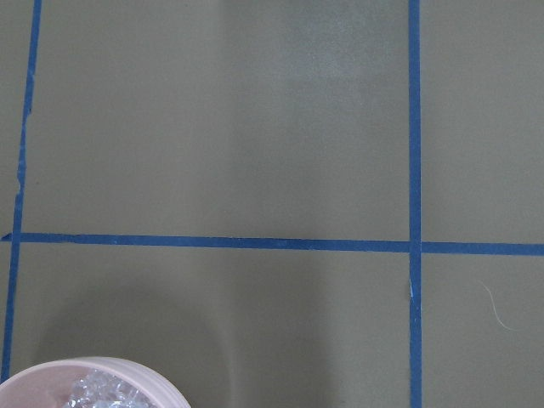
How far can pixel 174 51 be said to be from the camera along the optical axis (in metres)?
0.407

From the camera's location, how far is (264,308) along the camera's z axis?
37.0 cm

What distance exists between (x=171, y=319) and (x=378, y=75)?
0.308 meters

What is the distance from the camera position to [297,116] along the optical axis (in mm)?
382

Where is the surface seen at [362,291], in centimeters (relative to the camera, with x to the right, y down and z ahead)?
(8.2, 8.1, 35.9)

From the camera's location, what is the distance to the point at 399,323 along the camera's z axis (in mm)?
352

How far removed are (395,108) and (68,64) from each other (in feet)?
1.137

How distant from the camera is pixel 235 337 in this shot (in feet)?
1.220

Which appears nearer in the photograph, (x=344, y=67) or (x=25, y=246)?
(x=344, y=67)

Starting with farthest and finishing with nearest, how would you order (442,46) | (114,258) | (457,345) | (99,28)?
(99,28)
(114,258)
(442,46)
(457,345)

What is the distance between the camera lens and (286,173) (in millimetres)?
379

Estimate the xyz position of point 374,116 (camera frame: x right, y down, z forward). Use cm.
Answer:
(9.6, -8.2, 37.1)

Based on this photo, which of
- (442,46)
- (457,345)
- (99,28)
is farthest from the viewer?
(99,28)

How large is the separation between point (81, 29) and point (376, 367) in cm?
45.7

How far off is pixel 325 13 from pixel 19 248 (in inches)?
15.68

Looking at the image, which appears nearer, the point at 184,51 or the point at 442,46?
the point at 442,46

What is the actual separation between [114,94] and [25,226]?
0.553 feet

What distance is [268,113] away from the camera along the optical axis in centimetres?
38.7

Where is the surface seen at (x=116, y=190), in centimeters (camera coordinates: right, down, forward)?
(-16.1, -1.2, 40.3)

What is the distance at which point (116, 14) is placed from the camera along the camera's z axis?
421 millimetres

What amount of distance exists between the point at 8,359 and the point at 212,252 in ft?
0.798

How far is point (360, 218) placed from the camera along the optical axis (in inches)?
14.36

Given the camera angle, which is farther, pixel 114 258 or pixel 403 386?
pixel 114 258
